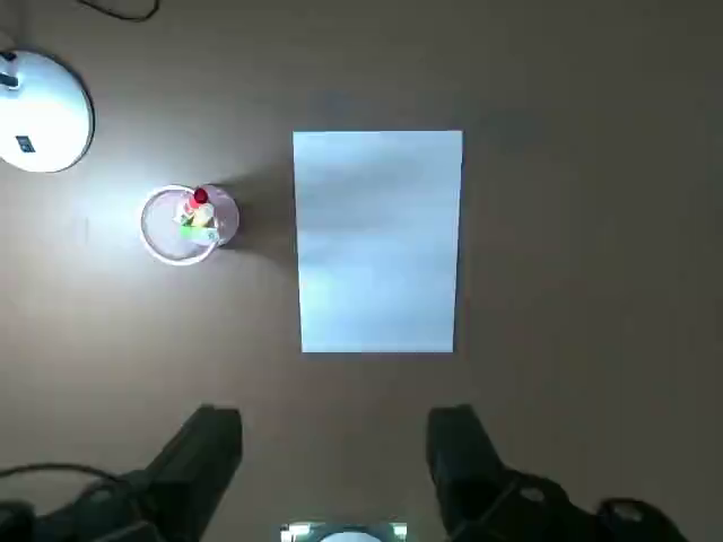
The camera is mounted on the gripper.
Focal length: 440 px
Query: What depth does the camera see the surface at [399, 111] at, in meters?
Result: 0.54 meters.
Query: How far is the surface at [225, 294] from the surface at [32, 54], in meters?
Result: roughly 0.36 meters
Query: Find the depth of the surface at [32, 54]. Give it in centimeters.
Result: Looks like 51 centimeters.
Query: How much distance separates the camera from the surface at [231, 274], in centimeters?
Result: It's about 59 centimeters away.
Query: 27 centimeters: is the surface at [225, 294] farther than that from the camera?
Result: Yep.
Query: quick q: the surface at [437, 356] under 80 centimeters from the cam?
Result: Yep.
